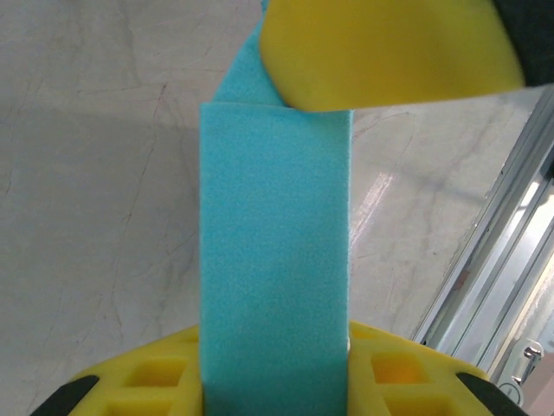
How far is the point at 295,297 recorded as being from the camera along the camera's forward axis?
0.215 feet

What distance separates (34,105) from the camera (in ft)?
0.752

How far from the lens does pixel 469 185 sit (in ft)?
0.983

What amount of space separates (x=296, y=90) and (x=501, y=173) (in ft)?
1.048

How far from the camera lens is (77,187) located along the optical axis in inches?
9.33

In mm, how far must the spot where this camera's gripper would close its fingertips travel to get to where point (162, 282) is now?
180

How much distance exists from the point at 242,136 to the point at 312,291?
1.27 inches

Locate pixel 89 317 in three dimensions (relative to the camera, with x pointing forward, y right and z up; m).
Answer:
(0.243, -0.131, -0.078)

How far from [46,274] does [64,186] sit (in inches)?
2.46

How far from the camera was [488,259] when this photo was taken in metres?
0.308

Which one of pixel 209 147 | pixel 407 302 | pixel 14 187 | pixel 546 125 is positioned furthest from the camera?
pixel 546 125

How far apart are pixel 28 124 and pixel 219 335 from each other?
241mm

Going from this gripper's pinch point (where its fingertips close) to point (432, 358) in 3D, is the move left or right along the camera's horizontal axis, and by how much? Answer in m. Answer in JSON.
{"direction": "right", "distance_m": 0.031}

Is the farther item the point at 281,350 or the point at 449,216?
the point at 449,216

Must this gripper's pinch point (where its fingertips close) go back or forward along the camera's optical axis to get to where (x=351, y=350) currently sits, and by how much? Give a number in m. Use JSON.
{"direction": "back", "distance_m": 0.021}

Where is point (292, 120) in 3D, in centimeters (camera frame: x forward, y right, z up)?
(6.4, 0.4, 1.7)

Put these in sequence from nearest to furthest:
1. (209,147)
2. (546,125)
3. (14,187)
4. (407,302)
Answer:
(209,147)
(14,187)
(407,302)
(546,125)

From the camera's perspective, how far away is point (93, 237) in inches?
9.48

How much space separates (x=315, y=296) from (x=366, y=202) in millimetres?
227

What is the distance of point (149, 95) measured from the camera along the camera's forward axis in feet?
0.799

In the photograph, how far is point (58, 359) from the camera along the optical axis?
0.240m

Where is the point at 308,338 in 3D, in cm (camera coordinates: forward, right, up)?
(6.6, 0.7, -2.5)

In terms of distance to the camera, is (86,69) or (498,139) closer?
(86,69)

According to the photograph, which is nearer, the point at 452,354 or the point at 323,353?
the point at 323,353

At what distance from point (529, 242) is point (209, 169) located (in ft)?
1.177

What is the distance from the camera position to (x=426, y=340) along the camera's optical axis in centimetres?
29.9

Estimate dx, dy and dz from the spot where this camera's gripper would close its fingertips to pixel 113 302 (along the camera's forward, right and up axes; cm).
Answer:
(15.3, -11.6, -3.3)
